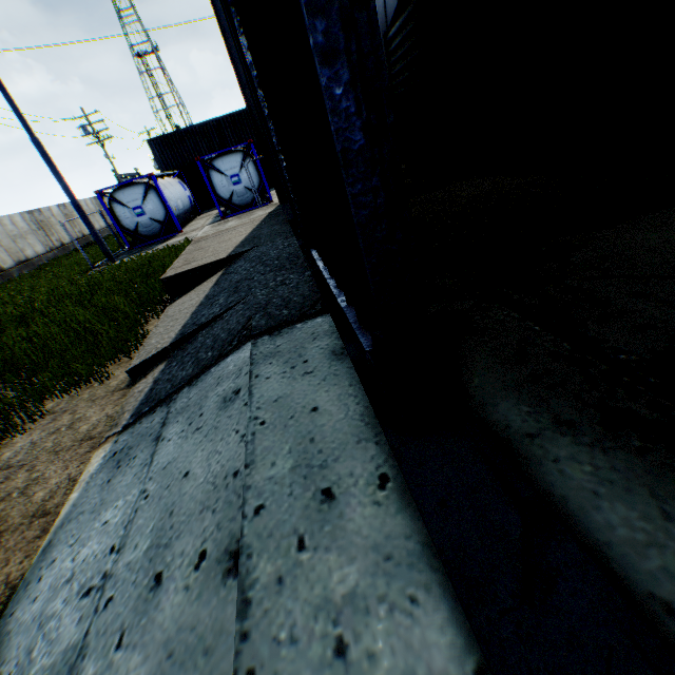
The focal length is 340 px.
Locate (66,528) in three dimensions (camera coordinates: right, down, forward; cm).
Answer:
(-228, 161, 284)

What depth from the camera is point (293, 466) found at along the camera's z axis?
1970 millimetres

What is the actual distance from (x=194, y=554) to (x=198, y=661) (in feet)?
1.66

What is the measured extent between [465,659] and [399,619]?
0.24m

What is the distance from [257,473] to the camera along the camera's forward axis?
2.00 m

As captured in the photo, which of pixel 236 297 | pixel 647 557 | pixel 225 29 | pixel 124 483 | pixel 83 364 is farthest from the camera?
pixel 225 29

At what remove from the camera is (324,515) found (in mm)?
1662

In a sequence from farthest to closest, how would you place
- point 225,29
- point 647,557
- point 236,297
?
point 225,29
point 236,297
point 647,557

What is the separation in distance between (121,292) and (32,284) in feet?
34.9

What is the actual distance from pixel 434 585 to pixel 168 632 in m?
1.22

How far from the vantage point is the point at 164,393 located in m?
3.90

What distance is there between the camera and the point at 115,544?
7.43ft

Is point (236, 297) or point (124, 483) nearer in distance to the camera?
point (124, 483)

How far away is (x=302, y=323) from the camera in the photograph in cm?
355

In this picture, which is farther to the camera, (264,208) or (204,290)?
(264,208)

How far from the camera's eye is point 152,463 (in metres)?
2.81

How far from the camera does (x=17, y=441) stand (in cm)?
449

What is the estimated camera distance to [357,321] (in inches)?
119

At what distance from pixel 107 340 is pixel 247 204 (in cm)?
1415

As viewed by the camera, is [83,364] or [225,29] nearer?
[83,364]

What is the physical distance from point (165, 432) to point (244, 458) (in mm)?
1390

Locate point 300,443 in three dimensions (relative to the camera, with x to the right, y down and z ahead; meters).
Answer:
(-0.23, 0.66, 2.11)

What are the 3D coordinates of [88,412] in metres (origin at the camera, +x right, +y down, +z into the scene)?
(-3.41, 1.03, 4.62)
